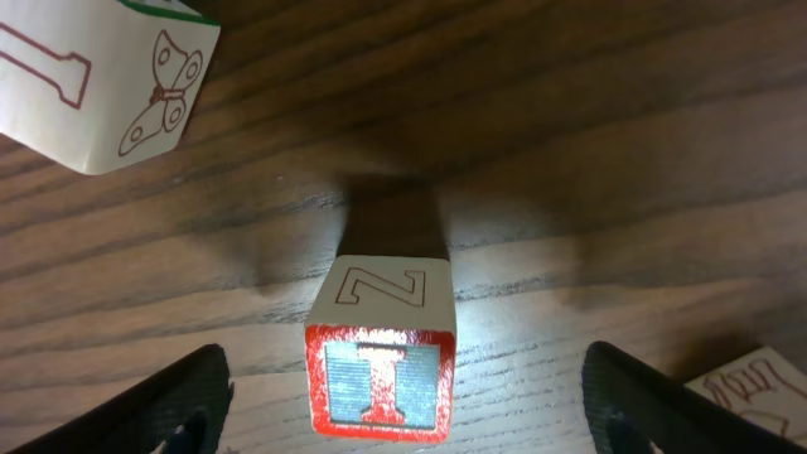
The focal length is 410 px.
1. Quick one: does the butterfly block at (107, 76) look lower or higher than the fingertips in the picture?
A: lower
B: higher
B
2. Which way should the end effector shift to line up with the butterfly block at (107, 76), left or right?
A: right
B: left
B
